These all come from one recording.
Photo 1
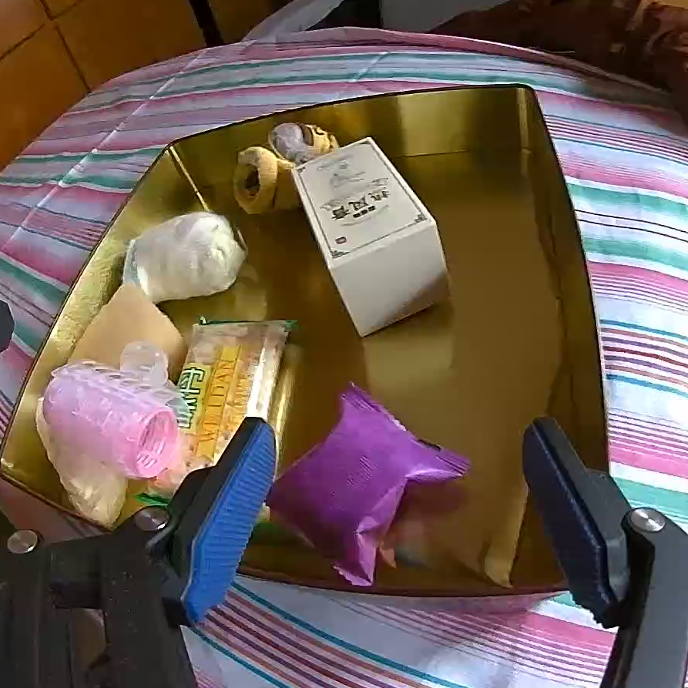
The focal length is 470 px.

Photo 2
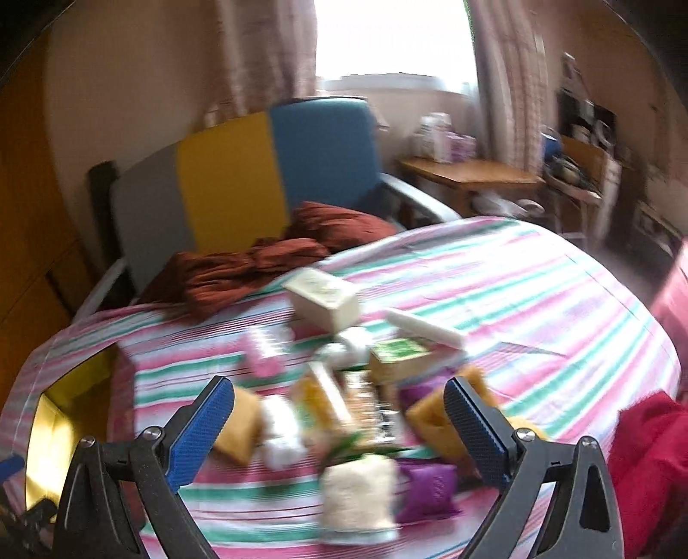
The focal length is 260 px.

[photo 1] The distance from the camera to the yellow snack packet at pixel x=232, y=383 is 206 millimeters.
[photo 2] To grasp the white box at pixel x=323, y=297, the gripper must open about 71 millimeters.
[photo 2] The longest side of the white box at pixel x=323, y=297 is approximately 112 millimeters.
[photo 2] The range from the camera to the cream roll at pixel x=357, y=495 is 150 millimeters.
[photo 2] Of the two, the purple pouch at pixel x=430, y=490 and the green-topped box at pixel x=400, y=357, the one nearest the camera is the purple pouch.
